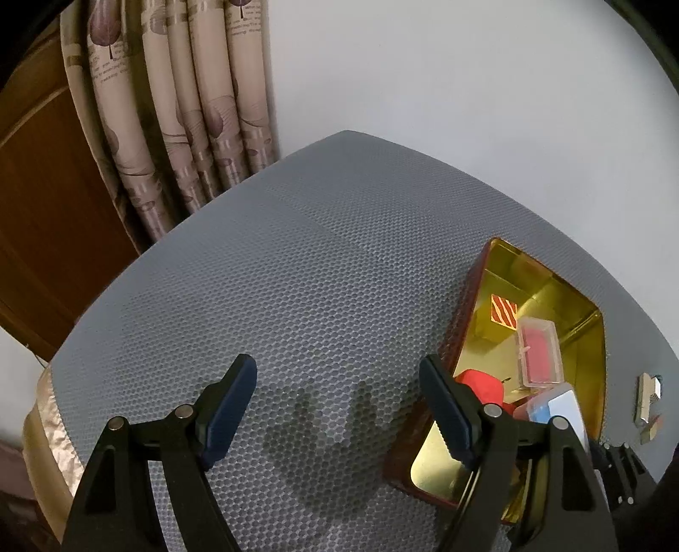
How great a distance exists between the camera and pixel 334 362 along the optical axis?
20.9 cm

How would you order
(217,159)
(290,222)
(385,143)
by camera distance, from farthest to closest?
(217,159) > (385,143) > (290,222)

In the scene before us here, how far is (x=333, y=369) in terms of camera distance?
0.205m

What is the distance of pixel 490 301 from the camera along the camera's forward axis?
0.695 feet

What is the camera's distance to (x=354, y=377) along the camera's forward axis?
0.665 ft

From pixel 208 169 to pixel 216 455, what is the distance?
702mm

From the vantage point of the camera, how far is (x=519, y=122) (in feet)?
0.896

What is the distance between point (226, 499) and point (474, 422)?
18.8cm

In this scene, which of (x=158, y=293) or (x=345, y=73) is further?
(x=345, y=73)

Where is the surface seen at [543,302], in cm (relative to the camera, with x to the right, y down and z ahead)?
(24.2, 1.3, 24.4)

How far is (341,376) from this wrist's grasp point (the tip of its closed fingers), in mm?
79

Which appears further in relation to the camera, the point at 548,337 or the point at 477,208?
the point at 477,208

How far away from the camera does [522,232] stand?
31.8cm

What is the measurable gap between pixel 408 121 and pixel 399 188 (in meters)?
0.176

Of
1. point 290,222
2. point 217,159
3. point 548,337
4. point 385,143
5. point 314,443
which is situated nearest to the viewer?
point 314,443

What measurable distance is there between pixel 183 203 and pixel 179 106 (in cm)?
26.8

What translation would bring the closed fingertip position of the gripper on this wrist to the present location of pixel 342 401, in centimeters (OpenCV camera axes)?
(0.0, 5.0, 6.0)

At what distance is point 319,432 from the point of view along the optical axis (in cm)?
17.6

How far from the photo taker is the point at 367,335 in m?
0.224

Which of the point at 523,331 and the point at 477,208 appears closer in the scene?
the point at 523,331

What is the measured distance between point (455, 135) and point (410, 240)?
0.832 feet

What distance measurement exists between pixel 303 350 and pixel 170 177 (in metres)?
0.609

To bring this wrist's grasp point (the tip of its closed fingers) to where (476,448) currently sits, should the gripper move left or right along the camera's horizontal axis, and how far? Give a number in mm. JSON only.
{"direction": "right", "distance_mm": 40}

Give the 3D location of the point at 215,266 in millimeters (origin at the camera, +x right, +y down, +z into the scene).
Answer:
(-138, -28, 259)

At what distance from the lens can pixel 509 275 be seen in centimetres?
25.1

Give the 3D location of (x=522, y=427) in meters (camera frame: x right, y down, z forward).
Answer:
(0.061, 0.046, 0.064)

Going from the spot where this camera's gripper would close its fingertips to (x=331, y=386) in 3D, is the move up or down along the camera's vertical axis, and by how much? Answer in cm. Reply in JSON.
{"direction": "down", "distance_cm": 4.0}
